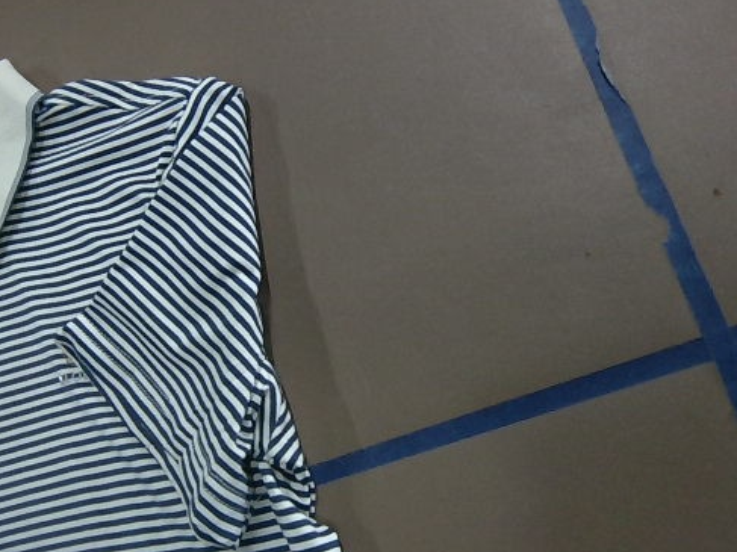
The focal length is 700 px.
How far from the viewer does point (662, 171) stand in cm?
29.6

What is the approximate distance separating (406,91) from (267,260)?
0.11 metres

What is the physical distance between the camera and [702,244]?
285 millimetres

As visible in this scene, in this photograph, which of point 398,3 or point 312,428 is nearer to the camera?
point 312,428

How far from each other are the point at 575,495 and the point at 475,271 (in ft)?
0.34

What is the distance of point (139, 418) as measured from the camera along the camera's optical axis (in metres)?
0.35

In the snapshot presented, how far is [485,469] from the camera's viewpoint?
0.30 meters

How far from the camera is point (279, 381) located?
0.33 metres

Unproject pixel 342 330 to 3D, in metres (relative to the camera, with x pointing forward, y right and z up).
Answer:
(0.333, -0.012, -0.026)

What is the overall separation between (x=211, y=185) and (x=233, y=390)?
0.354ft

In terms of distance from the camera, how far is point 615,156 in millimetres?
304

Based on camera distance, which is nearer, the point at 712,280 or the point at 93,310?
the point at 712,280

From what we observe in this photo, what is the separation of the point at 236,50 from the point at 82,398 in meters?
0.21

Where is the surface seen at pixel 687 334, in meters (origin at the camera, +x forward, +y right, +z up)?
(0.281, 0.127, -0.024)

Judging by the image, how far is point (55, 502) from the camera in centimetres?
36.7

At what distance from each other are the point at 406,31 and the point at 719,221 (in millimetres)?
171

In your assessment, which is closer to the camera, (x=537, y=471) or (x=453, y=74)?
(x=537, y=471)

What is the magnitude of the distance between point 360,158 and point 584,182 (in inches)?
4.20

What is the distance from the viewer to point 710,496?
268mm

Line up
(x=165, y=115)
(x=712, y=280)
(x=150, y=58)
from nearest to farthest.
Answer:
1. (x=712, y=280)
2. (x=165, y=115)
3. (x=150, y=58)

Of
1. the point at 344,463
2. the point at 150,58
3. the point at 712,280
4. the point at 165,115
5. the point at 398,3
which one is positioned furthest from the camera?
the point at 150,58

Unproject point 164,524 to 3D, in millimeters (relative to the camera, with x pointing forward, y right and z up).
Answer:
(341, -101, -123)

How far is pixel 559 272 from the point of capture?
303 mm
